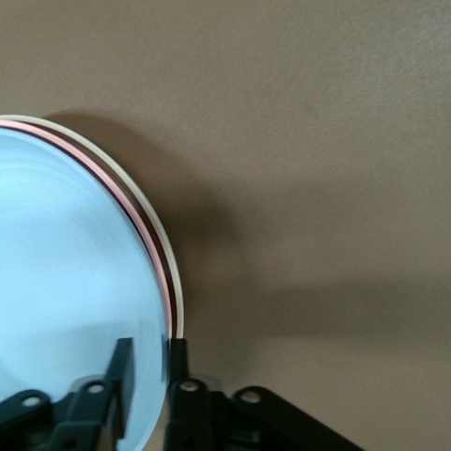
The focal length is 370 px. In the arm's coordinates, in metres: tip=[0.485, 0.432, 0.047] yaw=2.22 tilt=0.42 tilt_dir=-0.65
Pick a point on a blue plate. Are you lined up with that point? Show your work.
Blue plate: pixel (13, 281)
Going straight down, the gripper lands at: (183, 320)
Offset right in the image: about -0.101 m
Offset up in the image: about 0.016 m
Image right, in the arm's axes = (cos(yaw), sin(yaw)) = (cos(2.22), sin(2.22)) = (-0.605, 0.797)
Image up, in the arm's axes = (-sin(yaw), cos(yaw)) = (-0.797, -0.605)
Move = offset right * image right + offset up * image up = -0.101 * (-0.605, 0.797) + 0.016 * (-0.797, -0.605) = (0.048, -0.090) m
Goal = tip + move = (0.485, 0.432) + (0.048, -0.090) = (0.533, 0.342) m
Distance to move = sqrt(0.048^2 + (-0.090)^2) = 0.102 m
Lined up (within 0.02 m)? 0.102 >= 0.02, so no
